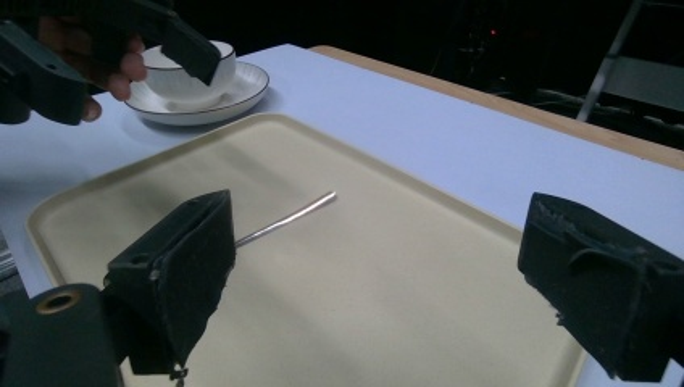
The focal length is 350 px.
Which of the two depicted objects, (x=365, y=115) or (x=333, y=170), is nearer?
(x=333, y=170)

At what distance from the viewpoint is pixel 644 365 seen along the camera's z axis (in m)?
0.064

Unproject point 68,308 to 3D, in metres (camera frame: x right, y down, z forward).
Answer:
(-0.044, 0.019, 0.056)

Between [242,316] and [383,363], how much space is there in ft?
0.301

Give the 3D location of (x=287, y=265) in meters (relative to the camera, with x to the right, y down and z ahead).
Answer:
(-0.039, 0.053, 0.257)

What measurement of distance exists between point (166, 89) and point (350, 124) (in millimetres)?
216

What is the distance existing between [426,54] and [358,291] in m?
1.756

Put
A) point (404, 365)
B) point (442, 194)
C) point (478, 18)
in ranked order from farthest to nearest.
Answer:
1. point (478, 18)
2. point (442, 194)
3. point (404, 365)

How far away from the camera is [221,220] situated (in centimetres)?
8.0

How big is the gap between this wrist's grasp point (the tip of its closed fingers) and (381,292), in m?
0.142

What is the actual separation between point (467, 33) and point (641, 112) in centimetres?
93.6

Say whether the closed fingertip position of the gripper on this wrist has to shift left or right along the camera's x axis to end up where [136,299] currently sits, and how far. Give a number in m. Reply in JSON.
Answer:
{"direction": "left", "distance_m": 0.044}

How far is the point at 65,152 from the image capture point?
0.373 metres

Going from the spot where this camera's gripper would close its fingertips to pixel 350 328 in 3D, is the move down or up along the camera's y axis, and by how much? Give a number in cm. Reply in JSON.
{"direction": "down", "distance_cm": 7.8}

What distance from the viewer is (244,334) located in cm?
21.4

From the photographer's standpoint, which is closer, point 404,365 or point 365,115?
point 404,365

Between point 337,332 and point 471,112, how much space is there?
1.174 feet

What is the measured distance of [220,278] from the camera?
80 mm

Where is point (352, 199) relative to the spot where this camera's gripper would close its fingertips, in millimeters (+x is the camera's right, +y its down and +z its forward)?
(1, -1, 204)

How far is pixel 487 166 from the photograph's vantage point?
0.362 m

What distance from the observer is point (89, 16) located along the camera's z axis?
20.7 centimetres

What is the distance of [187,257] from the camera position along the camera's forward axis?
0.221 ft

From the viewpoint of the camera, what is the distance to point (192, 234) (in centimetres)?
6.9

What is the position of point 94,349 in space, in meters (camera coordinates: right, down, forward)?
(-0.034, 0.021, 0.047)

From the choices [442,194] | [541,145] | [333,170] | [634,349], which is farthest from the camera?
[541,145]

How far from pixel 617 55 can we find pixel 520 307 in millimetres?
1624

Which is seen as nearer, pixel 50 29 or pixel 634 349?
pixel 634 349
